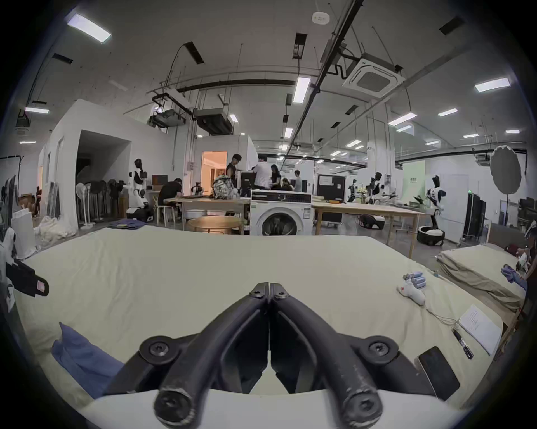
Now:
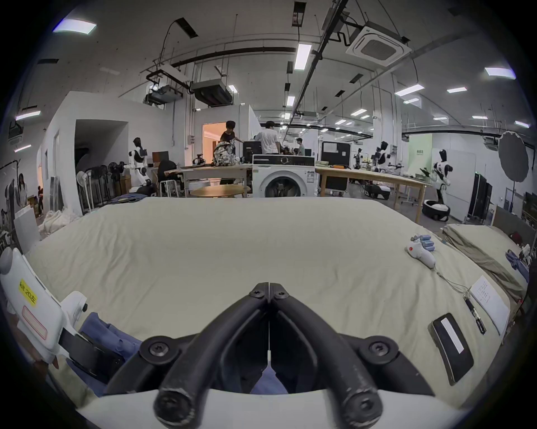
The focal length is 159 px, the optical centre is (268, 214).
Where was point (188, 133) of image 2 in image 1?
[188, 159]
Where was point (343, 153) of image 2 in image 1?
[338, 186]
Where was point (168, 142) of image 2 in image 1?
[168, 166]
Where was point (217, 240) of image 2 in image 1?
[219, 282]
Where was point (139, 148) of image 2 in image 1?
[140, 170]
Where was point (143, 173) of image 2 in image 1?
[142, 196]
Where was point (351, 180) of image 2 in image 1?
[346, 214]
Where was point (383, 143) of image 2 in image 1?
[377, 174]
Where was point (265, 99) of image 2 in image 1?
[263, 130]
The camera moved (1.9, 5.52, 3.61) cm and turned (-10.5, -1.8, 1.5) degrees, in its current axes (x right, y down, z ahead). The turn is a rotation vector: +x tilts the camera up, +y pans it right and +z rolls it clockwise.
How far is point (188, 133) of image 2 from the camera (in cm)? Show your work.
In image 1: (188, 159)
Lens distortion: too large to triangulate
Depth ≈ 520.8 cm
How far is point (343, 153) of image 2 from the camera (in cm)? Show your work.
In image 1: (338, 186)
Lens distortion: too large to triangulate
Depth ≈ 310.8 cm
